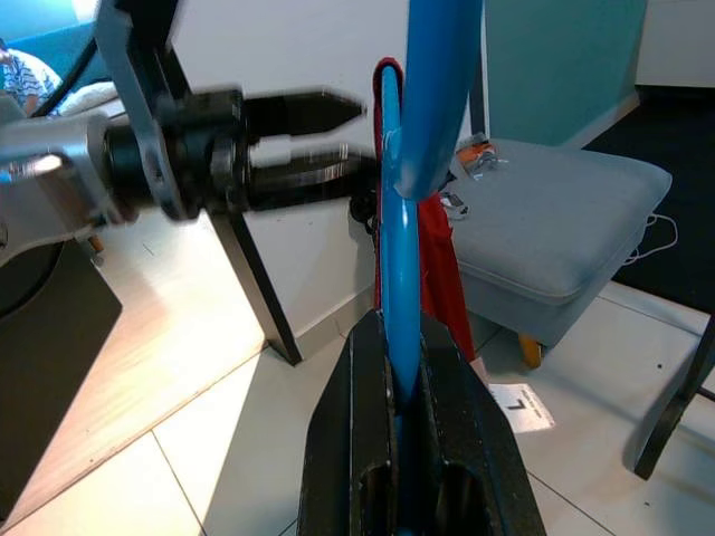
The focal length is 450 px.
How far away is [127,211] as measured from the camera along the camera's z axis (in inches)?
9.09

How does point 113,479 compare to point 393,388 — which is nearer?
point 393,388

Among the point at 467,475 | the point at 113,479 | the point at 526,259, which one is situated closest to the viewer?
the point at 467,475

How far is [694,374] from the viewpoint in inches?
31.33

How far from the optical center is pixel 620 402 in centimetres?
96.6

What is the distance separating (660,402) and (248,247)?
0.963m

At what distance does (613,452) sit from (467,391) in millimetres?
1027

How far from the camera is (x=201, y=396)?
4.063 feet

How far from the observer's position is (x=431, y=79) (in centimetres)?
5.5

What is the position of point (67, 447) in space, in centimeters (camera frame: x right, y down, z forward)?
(-77.8, 50.8, 119.4)

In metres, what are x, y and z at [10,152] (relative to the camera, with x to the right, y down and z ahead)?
(-0.160, -0.049, 0.206)

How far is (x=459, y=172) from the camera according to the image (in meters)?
1.160

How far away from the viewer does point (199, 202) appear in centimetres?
21.7

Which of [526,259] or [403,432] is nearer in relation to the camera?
[403,432]

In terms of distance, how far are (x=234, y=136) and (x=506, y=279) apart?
0.765m

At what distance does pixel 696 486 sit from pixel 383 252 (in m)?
1.060

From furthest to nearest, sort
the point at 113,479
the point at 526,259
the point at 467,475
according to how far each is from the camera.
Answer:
the point at 113,479, the point at 526,259, the point at 467,475

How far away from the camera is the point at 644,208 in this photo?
955 mm

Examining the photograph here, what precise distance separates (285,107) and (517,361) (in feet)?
3.328

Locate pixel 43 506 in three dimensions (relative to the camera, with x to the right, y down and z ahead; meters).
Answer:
(-0.756, 0.598, 1.073)

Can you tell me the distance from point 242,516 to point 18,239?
93.1cm

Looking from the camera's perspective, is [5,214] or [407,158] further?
[5,214]

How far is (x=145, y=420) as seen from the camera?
121.6cm
